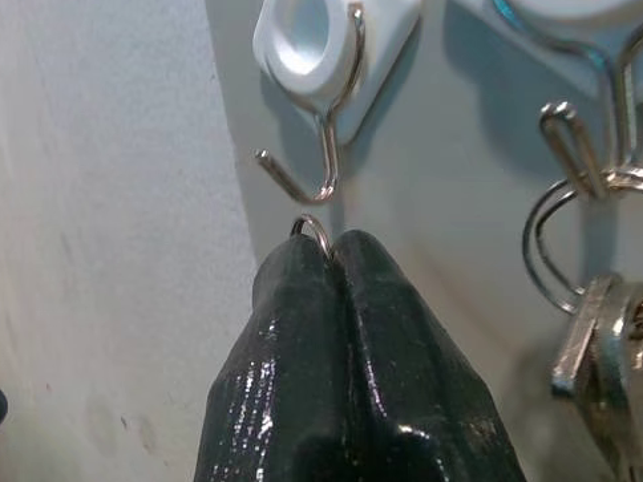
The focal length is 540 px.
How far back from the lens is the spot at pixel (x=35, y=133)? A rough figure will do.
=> Approximately 36 centimetres
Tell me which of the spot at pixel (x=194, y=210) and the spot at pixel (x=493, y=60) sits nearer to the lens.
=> The spot at pixel (x=493, y=60)
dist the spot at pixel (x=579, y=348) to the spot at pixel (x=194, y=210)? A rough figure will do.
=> Approximately 15 centimetres
